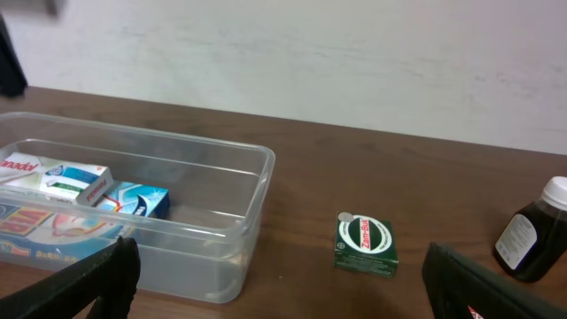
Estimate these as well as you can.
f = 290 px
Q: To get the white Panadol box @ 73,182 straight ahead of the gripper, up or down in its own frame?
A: down
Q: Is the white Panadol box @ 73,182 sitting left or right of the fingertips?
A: left
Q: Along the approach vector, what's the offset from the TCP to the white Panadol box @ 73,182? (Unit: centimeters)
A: about 17.8 cm
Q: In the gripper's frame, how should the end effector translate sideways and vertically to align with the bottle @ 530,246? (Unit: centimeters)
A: right by 24.7 cm, down by 12.7 cm
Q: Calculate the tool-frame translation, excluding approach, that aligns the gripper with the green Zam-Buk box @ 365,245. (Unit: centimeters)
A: right by 8.6 cm, down by 13.2 cm
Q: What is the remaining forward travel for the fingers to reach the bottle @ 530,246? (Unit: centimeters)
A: about 15.1 cm
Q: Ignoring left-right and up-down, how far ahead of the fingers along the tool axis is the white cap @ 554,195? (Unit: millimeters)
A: about 158 mm
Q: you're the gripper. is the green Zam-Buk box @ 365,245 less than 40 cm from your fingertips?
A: yes
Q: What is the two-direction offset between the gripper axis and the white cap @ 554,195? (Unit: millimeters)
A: right by 254 mm, down by 71 mm
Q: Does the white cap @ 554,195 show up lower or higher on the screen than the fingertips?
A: higher
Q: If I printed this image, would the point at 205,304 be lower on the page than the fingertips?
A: yes
